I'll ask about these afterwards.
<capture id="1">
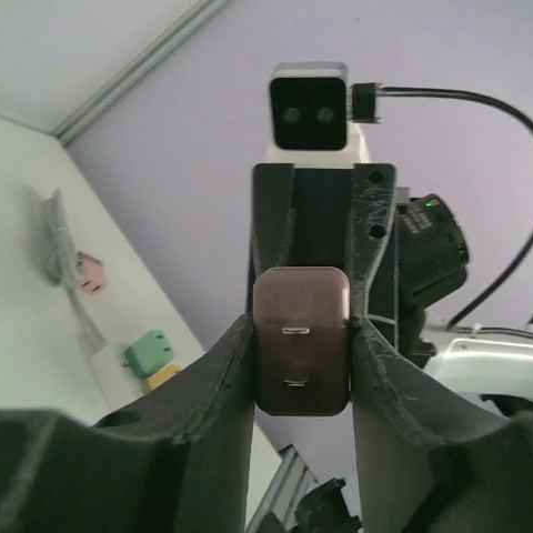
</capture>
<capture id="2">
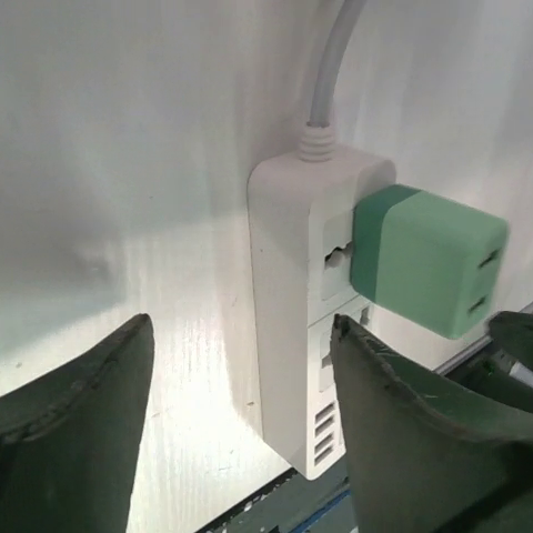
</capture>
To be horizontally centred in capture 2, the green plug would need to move left.
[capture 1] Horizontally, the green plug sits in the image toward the left.
